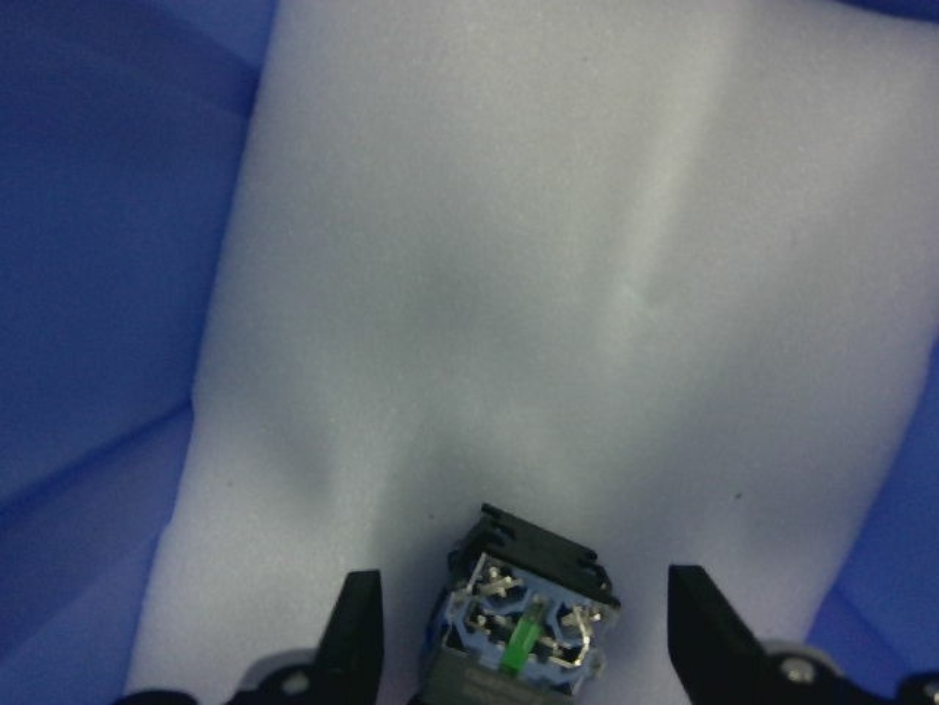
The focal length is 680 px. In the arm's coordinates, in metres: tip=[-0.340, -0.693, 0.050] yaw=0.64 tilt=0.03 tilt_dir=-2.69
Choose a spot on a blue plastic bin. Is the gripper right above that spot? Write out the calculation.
Blue plastic bin: pixel (128, 96)
Going straight down, the gripper lands at: (522, 598)
Offset right in the picture ≈ -0.067 m
Offset up in the picture ≈ 0.106 m
Picture right, in the arm's axes = (cos(yaw), sin(yaw)) = (cos(0.64), sin(0.64)) = (0.802, 0.597)
Picture up, in the arm's axes = (-sin(yaw), cos(yaw)) = (-0.597, 0.802)
Move = offset right × picture right + offset up × picture up = -0.067 × (0.802, 0.597) + 0.106 × (-0.597, 0.802) = (-0.117, 0.045) m
Target = tip + move = (-0.340, -0.693) + (-0.117, 0.045) = (-0.457, -0.648) m
Distance to move = √((-0.117)² + 0.045²) = 0.125 m
Lined up (within 0.02 m)? 0.125 ≥ 0.02, so no
